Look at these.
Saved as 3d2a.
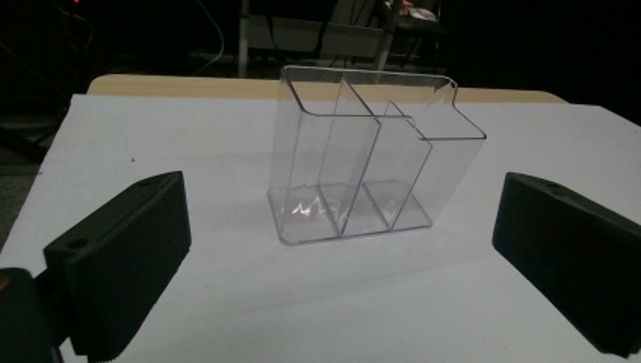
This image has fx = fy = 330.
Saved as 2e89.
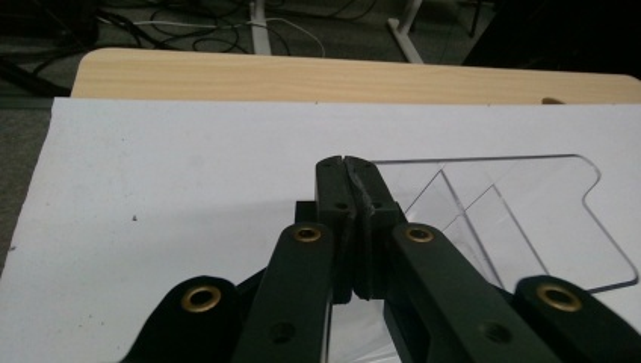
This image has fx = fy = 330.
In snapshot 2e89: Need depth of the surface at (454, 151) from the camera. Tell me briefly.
Looks like 30.3 centimeters.
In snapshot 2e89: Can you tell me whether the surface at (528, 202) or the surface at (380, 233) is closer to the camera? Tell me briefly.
That's the surface at (380, 233).
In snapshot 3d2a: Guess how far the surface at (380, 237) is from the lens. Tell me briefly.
24.7 centimeters or so.
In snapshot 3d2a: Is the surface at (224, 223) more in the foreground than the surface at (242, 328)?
No.
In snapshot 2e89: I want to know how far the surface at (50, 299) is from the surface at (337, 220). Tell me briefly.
About 17.1 centimeters.
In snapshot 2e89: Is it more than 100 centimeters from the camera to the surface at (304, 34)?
Yes.
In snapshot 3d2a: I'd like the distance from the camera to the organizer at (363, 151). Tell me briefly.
Around 18.6 centimeters.
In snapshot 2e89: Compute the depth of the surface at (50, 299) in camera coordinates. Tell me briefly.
It's about 16.6 centimeters away.
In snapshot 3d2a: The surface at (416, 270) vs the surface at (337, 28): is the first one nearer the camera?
Yes.
